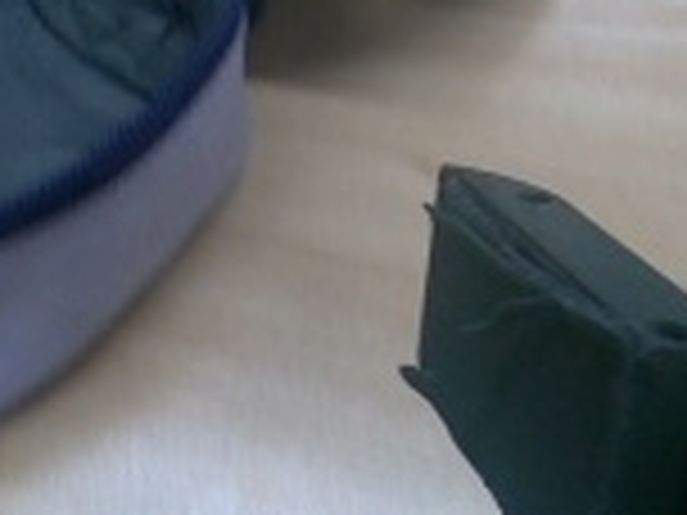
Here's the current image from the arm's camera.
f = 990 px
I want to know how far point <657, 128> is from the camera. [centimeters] approximately 20.5 centimeters
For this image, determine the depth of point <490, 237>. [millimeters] approximately 94 millimeters
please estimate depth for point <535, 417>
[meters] approximately 0.088 meters
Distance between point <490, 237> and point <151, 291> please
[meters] approximately 0.095 meters
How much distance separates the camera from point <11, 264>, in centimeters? approximately 13.4 centimeters
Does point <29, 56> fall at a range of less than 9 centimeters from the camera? no
